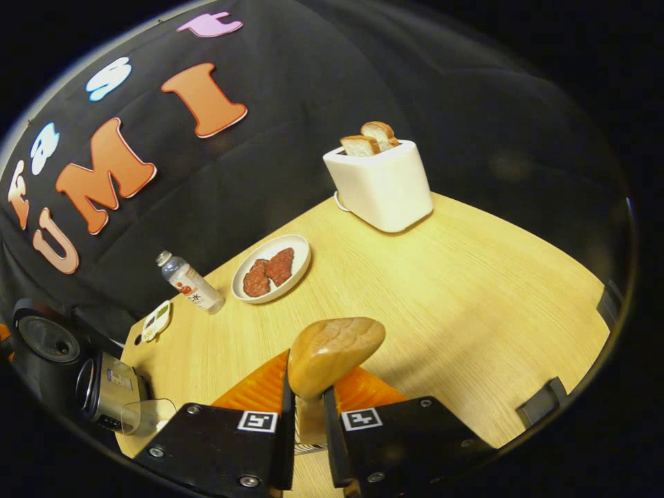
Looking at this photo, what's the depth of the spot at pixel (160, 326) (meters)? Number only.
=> 0.476
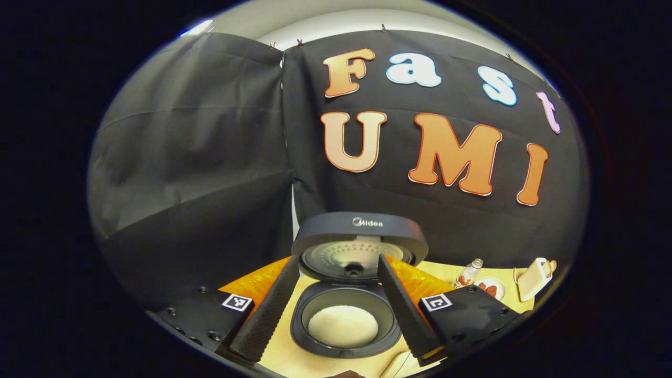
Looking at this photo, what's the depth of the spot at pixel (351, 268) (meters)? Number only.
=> 0.293
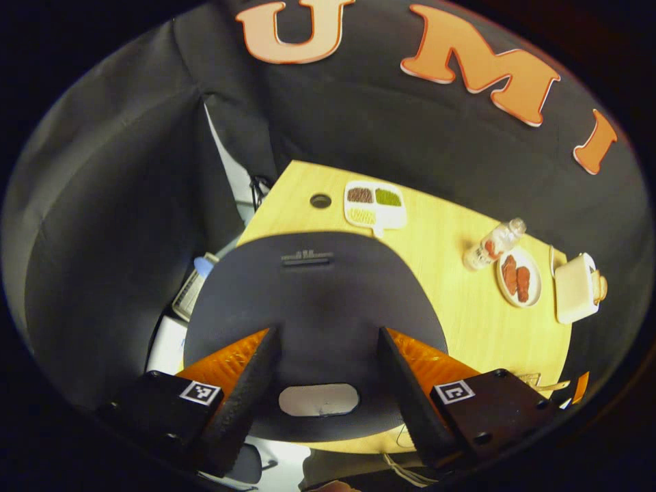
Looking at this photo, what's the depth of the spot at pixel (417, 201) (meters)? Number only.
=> 0.528
